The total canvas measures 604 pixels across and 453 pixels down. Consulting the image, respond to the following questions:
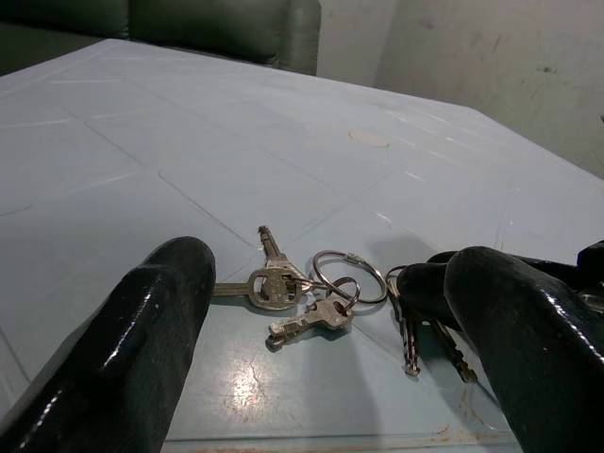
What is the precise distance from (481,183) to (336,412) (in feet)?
1.151

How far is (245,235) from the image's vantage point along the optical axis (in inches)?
8.41

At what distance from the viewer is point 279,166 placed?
0.316 m

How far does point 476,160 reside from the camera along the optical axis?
1.615 ft

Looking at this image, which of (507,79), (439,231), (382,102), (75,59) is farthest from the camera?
(507,79)

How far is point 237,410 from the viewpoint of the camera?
123 millimetres

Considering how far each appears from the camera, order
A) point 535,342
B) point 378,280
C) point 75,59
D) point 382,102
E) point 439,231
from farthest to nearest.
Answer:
point 382,102
point 75,59
point 439,231
point 378,280
point 535,342

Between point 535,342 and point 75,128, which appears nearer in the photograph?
point 535,342

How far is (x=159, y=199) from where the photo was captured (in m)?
0.226

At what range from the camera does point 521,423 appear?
73 millimetres

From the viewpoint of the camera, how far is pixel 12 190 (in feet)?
0.652

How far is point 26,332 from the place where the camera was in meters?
0.128

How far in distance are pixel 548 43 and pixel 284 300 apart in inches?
42.16

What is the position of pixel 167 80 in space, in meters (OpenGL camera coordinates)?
(-0.181, 0.189, -0.488)

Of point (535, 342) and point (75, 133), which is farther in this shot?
point (75, 133)

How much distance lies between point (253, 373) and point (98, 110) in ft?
0.994

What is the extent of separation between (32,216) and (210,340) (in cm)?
11.5

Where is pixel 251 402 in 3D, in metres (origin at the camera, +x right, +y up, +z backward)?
(-0.019, -0.058, -0.126)

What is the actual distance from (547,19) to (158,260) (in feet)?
3.834

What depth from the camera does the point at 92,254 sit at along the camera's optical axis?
170 millimetres

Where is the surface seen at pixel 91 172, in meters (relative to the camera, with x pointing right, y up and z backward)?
(-0.134, 0.034, -0.235)

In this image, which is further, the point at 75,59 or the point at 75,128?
the point at 75,59

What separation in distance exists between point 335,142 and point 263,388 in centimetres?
32.5
